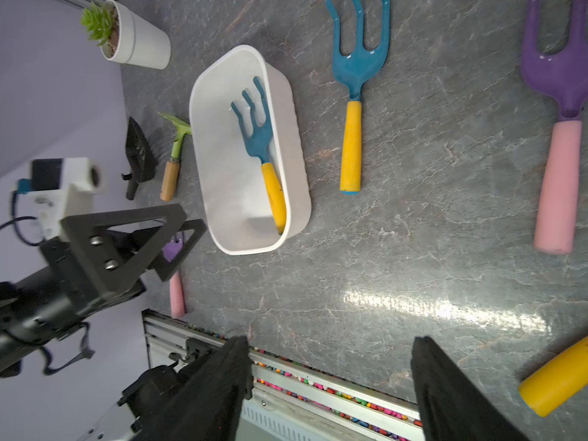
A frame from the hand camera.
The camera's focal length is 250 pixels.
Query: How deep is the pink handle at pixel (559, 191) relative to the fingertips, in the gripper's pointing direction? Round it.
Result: 13cm
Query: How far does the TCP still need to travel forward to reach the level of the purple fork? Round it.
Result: 17cm
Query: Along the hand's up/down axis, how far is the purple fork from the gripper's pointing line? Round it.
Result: up 9cm
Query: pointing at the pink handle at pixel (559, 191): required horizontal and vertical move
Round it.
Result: right 19cm; up 1cm
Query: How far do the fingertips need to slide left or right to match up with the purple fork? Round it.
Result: right 20cm
